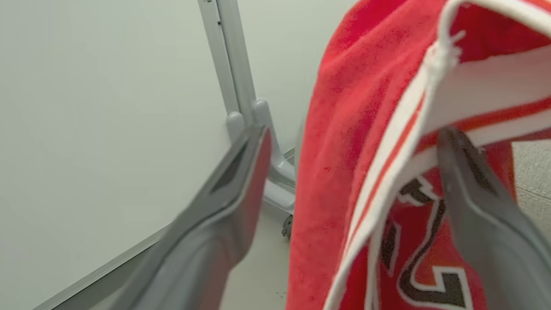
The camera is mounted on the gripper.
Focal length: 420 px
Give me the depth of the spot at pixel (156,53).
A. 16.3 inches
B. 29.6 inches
B.
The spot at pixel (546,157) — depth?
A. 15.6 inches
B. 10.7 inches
A.
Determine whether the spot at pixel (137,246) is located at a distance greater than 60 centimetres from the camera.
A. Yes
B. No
A.
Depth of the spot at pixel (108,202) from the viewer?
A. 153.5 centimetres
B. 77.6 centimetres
B.
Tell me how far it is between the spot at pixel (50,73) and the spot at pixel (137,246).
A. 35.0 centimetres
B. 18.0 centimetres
A.
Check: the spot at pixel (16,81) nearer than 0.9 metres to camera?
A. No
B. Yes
B.
